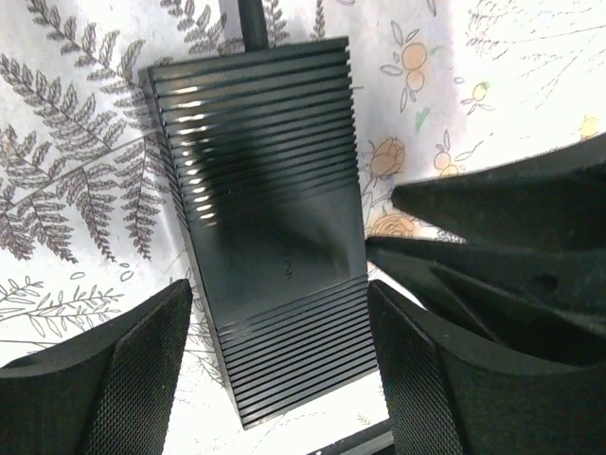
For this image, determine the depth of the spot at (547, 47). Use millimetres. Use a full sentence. In this image, the depth of the spot at (547, 47) is roughly 208 mm.
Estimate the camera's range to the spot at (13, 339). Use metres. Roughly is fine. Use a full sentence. From the viewpoint of this photo, the spot at (13, 339) is 0.14 m away.
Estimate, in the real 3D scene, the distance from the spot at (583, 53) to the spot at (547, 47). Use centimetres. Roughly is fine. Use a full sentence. The 3D distance between the spot at (583, 53) and the spot at (547, 47) comes to 3 cm.
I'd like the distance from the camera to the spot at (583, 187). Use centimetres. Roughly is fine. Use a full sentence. The spot at (583, 187) sits 13 cm from the camera.
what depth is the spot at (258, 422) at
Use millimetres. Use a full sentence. From where the picture was taken, the spot at (258, 422) is about 166 mm away.
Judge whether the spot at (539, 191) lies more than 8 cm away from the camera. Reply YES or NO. YES
